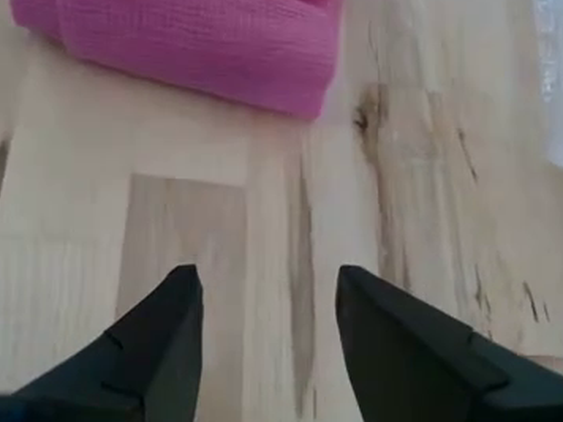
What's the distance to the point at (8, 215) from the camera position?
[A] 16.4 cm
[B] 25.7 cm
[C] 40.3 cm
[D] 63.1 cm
[A]
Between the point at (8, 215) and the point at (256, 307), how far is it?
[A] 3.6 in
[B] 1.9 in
[A]
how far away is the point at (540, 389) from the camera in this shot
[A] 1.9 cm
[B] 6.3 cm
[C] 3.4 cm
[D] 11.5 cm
[B]
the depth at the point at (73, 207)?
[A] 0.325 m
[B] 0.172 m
[B]
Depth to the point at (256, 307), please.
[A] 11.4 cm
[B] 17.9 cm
[B]
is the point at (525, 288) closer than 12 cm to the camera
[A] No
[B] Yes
[A]
